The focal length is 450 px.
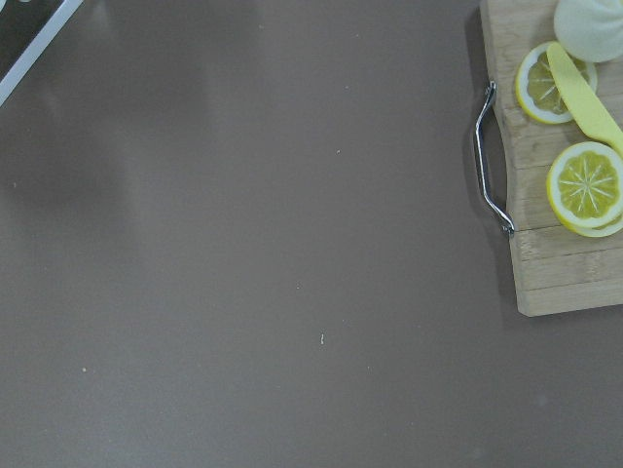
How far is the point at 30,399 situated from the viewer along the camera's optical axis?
35.6cm

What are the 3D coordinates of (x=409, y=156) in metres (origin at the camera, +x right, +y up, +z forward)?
(0.074, 0.061, 0.345)

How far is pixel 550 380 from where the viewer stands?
35.3 cm

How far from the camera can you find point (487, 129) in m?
0.343

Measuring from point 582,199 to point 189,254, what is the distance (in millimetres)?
288

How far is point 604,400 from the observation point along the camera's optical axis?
1.159ft

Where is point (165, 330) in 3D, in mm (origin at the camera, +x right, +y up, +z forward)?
(-114, -73, 352)

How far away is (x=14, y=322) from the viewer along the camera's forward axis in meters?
0.353

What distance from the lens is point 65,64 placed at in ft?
1.127

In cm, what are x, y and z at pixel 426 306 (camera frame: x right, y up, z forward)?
(8.9, -5.4, 35.1)

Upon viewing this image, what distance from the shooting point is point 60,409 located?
356mm

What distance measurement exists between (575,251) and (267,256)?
0.750 feet

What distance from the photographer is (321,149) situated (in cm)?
34.5

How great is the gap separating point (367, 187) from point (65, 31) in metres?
0.258

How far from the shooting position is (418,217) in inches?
13.68

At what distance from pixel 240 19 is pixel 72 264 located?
0.748 feet

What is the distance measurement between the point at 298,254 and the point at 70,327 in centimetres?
18.7

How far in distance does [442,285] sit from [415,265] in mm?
26
